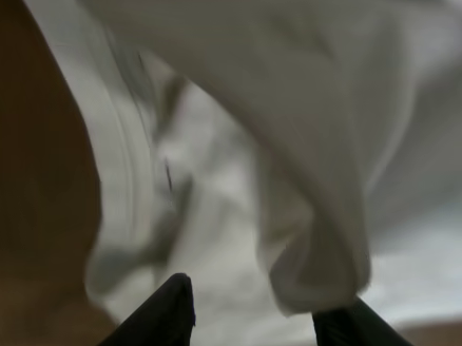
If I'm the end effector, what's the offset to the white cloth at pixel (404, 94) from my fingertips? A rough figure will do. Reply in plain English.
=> Move the gripper 6 cm to the right, 4 cm up and 5 cm forward.
